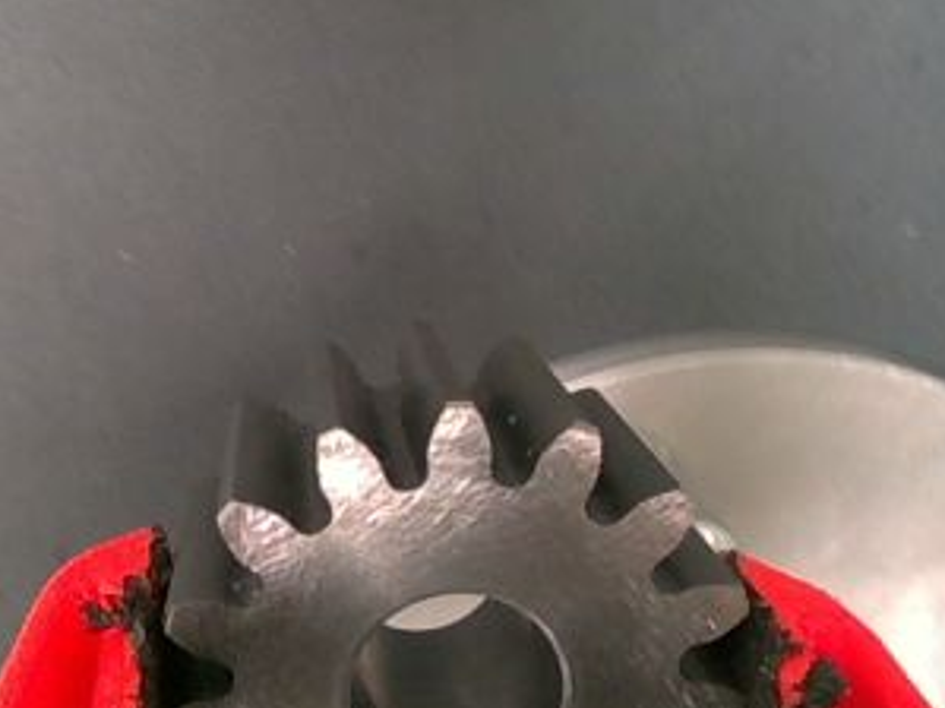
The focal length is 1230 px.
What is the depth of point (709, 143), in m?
0.149
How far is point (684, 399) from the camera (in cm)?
14.7
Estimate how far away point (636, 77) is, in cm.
14.6
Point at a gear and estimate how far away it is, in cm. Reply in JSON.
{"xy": [529, 655], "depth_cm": 9.0}
